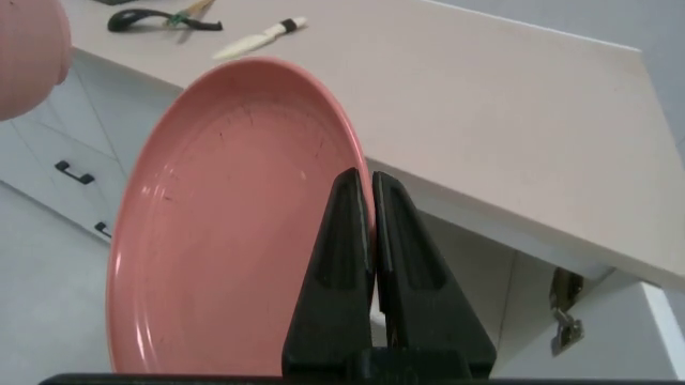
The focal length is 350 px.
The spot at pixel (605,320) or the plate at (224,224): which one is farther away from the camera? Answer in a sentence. The spot at pixel (605,320) lies farther out.
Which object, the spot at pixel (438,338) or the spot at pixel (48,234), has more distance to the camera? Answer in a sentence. The more distant is the spot at pixel (48,234).
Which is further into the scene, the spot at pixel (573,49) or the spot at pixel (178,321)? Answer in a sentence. The spot at pixel (573,49) is more distant.
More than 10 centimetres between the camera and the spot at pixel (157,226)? yes
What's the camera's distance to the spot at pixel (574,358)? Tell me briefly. Approximately 36.4 centimetres.
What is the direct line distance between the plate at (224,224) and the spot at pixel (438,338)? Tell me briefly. Estimated: 13.5 centimetres.
